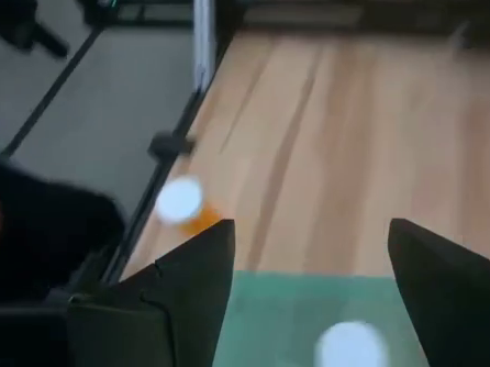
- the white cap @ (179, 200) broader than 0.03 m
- Yes
